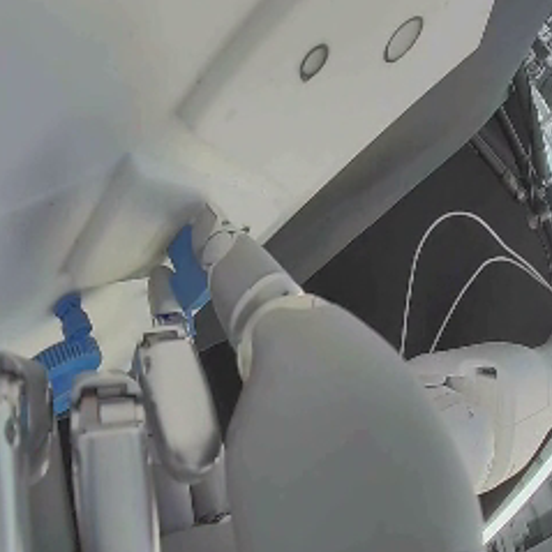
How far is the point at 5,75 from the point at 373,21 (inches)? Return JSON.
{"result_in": 4.4}
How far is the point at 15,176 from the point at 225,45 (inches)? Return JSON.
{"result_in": 2.5}
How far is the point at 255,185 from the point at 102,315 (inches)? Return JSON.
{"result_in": 4.1}
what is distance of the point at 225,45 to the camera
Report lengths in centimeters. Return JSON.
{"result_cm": 8.1}
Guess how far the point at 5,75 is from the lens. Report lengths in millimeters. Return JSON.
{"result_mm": 43}
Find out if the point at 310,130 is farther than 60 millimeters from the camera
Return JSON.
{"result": true}
